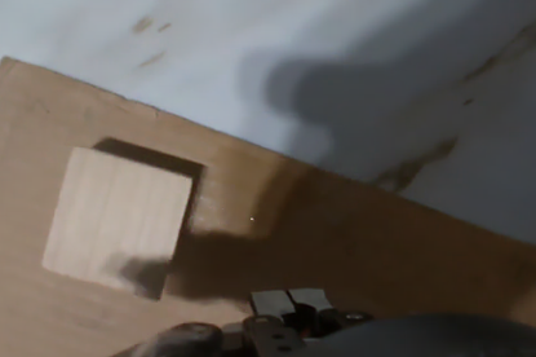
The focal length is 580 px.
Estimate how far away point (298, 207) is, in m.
0.279
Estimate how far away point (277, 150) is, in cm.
28.1
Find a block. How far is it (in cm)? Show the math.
Position in the image: (122, 199)
Endpoints: (100, 283), (133, 162)
Apparent size = √((133 − 100)² + (283 − 162)²) = 125 px
Real size ≈ 4.9 cm
Distance = focal length × real size ÷ apparent size = 580 × 4.9 ÷ 125 = 22.7 cm
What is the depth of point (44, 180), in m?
0.278
